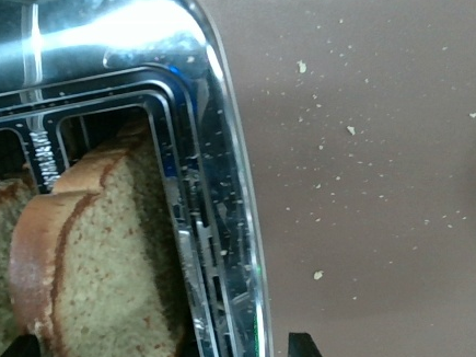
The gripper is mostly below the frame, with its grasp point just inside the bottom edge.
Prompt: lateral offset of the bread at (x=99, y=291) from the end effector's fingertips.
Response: 24 mm left

